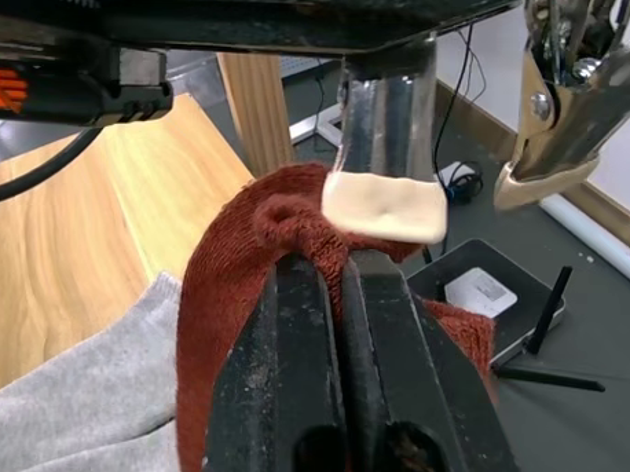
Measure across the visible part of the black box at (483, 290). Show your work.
Real size ≈ 22.0 cm
Opposite edges: (445, 256), (530, 332)
Size in the image = √((530 − 445)² + (332 − 256)²) = 114 px
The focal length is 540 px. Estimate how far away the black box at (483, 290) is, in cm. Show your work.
Depth = focal length × real size ÷ size in the image = 540 × 22.0 ÷ 114 = 104.2 cm
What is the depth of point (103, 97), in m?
0.101
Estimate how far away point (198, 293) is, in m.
0.117
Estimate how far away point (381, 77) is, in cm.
9.1
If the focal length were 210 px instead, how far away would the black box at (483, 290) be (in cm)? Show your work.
Depth = focal length × real size ÷ size in the image = 210 × 22.0 ÷ 114 = 40.5 cm
